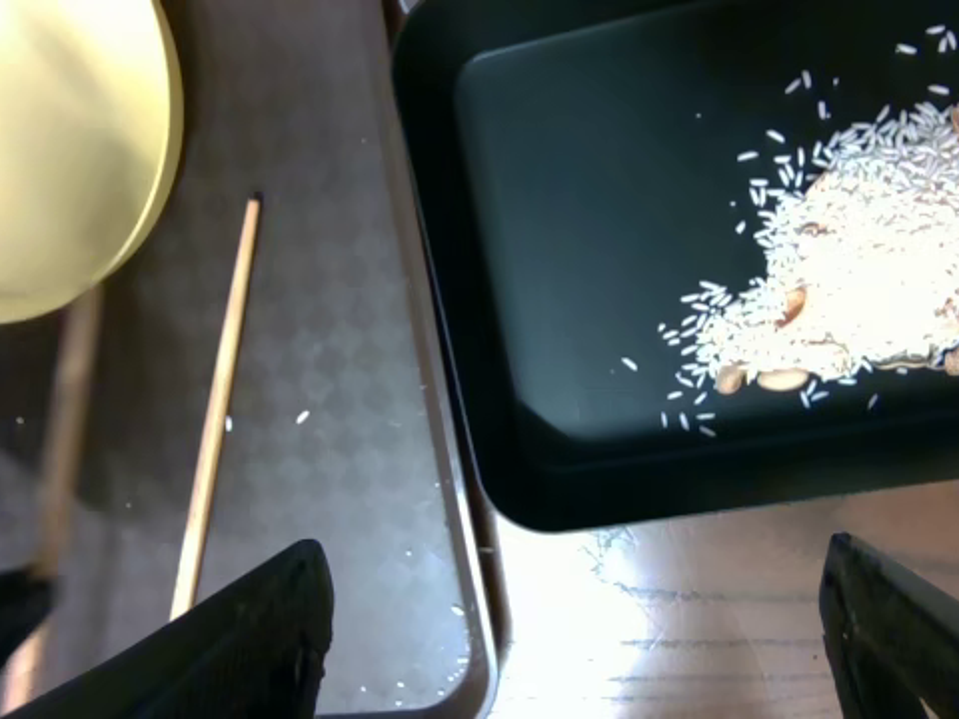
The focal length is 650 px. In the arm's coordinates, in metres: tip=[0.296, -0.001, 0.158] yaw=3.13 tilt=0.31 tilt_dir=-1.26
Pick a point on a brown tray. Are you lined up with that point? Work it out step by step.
Brown tray: pixel (352, 300)
Spot straight below the gripper: (607, 387)
Offset right in the picture ≈ -0.104 m
Offset up in the picture ≈ 0.034 m
Picture right, in the arm's axes = (cos(yaw), sin(yaw)) = (cos(3.13), sin(3.13)) = (-1.000, 0.012)
Picture up, in the arm's axes = (-sin(yaw), cos(yaw)) = (-0.012, -1.000)
Move = offset right × picture right + offset up × picture up = -0.104 × (-1.000, 0.012) + 0.034 × (-0.012, -1.000) = (0.104, -0.035) m
Target = tip + move = (0.296, -0.001) + (0.104, -0.035) = (0.400, -0.036) m
Length of the move = √(0.104² + (-0.035)²) = 0.110 m
Lined up (within 0.02 m)? 0.110 ≥ 0.02, so no
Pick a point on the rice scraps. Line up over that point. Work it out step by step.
Rice scraps: pixel (930, 240)
Spot straight below the gripper: (607, 387)
Offset right in the picture ≈ 0.117 m
Offset up in the picture ≈ 0.059 m
Picture right, in the arm's axes = (cos(yaw), sin(yaw)) = (cos(3.13), sin(3.13)) = (-1.000, 0.012)
Picture up, in the arm's axes = (-sin(yaw), cos(yaw)) = (-0.012, -1.000)
Move = offset right × picture right + offset up × picture up = 0.117 × (-1.000, 0.012) + 0.059 × (-0.012, -1.000) = (-0.118, -0.058) m
Target = tip + move = (0.296, -0.001) + (-0.118, -0.058) = (0.178, -0.059) m
Length of the move = √((-0.118)² + (-0.058)²) = 0.131 m
Lined up already (within 0.02 m)? 0.131 ≥ 0.02, so no
